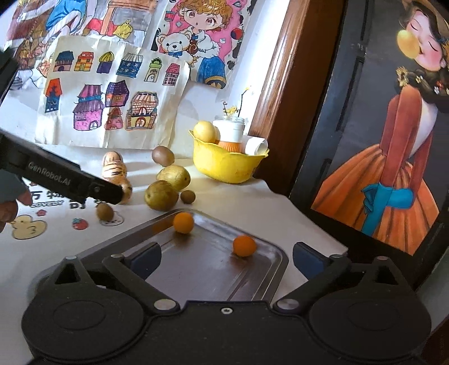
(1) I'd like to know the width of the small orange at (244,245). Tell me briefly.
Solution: I'd say 3.3 cm.
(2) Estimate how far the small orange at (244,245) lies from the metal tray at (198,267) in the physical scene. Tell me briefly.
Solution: Close to 7.1 cm.
